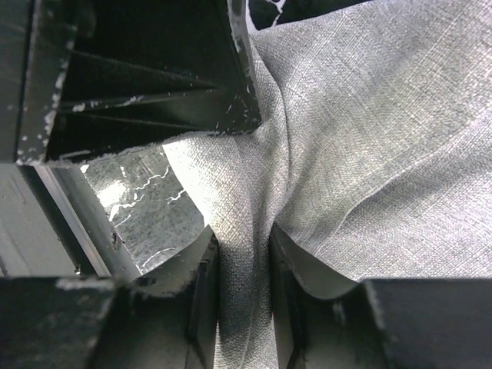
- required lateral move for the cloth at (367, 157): right
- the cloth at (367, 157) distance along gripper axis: 0.007 m
